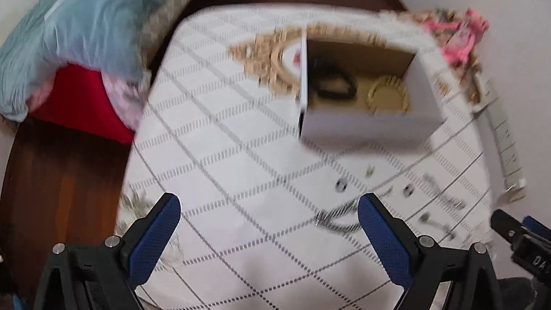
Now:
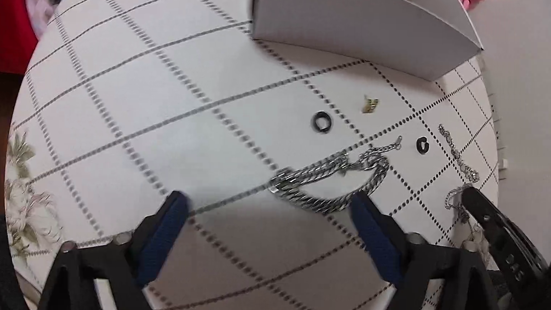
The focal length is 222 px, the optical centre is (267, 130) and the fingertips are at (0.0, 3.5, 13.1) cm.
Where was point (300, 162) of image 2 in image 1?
[330, 207]
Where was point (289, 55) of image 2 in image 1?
[322, 144]
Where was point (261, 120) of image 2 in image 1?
[307, 186]
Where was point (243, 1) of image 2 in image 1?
[292, 111]
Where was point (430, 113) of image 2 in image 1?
[416, 167]
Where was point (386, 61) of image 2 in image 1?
[384, 139]
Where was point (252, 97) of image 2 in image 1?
[302, 174]
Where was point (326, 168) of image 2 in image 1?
[344, 210]
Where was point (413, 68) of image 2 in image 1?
[402, 140]
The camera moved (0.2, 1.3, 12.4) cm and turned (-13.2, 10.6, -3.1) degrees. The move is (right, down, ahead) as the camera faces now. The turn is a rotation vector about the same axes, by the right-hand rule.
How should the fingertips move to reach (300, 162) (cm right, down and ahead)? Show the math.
Same point in image 1: (330, 207)
Lens distortion: too large to triangulate
Depth: about 13.5 cm
Right of the camera = (x - centre x) * depth / focal length = (300 - 267) * 13.5 / 222 = 2.0 cm
Down from the camera = (y - centre y) * depth / focal length = (162 - 130) * 13.5 / 222 = 1.9 cm
Offset = (right, down, depth) - fingertips = (2.0, 1.9, 13.5) - (0.0, 3.5, 13.1) = (2.0, -1.6, 0.4) cm
Between the fingers? maybe
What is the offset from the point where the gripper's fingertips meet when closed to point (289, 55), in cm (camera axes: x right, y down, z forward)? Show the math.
Same point in image 1: (322, 144)
Lens distortion: too large to triangulate
Depth: about 15.3 cm
Right of the camera: about 1.6 cm
Down from the camera: about -5.5 cm
Offset = (right, down, depth) - fingertips = (1.6, -5.5, 15.3) - (0.0, 3.5, 13.1) = (1.6, -9.0, 2.2) cm
Between the fingers? no
